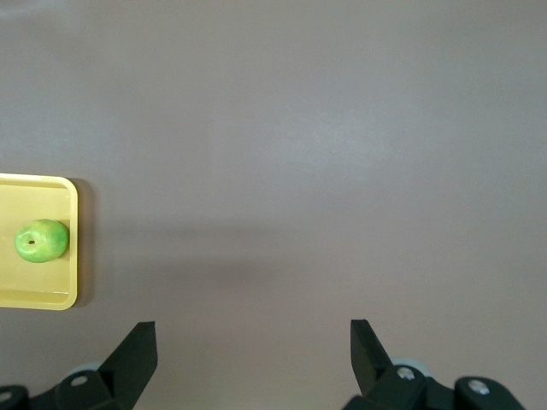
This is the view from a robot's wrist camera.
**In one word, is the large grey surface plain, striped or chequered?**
Plain

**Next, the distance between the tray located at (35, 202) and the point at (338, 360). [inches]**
27.2 inches

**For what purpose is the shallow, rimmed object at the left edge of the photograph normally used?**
Holding or carrying items

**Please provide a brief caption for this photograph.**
Green apple on a yellow tray

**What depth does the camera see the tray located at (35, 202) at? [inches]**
25.7 inches

